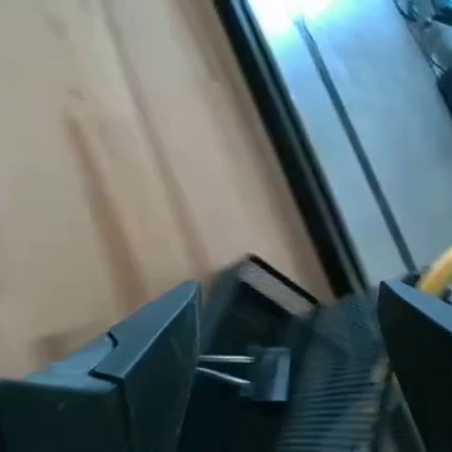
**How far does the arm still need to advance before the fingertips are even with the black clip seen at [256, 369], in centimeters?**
7.5 centimeters forward.

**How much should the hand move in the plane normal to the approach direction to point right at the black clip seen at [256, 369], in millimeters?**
It's 11 millimeters to the left and 87 millimeters down in the gripper's frame.

